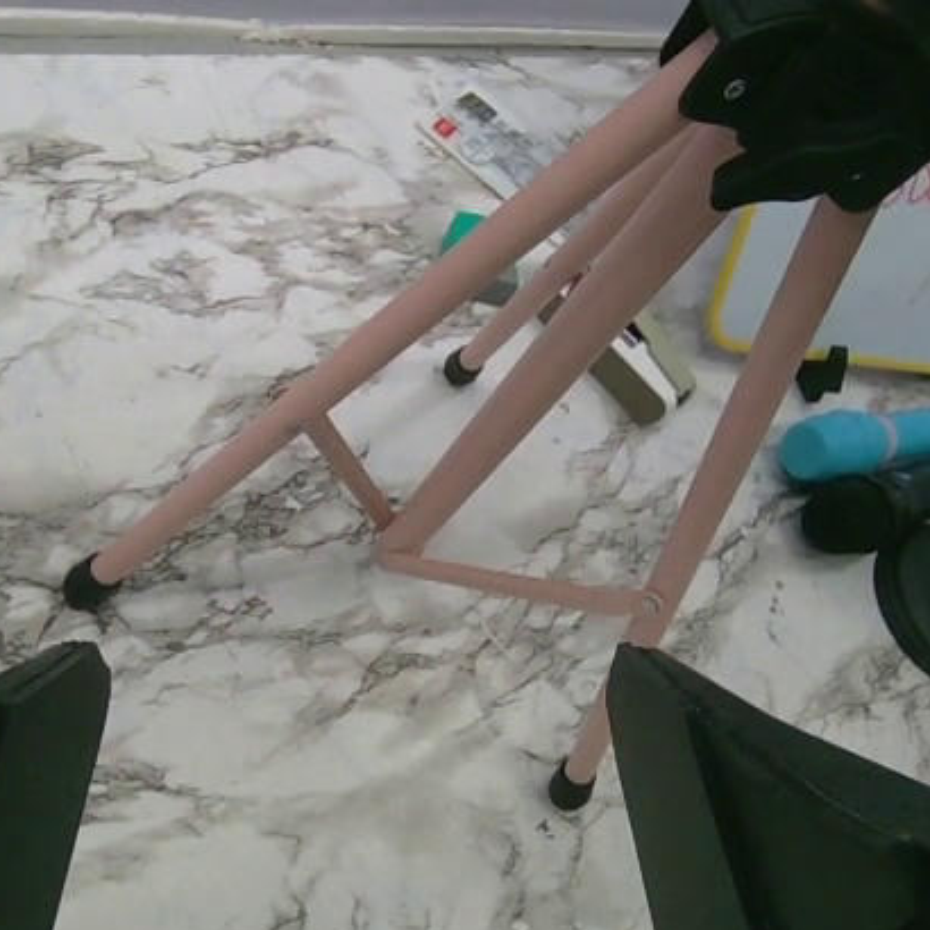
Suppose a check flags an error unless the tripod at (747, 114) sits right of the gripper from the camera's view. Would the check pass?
yes

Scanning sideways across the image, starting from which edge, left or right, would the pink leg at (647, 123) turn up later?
left

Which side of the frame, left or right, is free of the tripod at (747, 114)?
left

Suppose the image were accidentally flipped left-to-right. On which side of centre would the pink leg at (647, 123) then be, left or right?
left

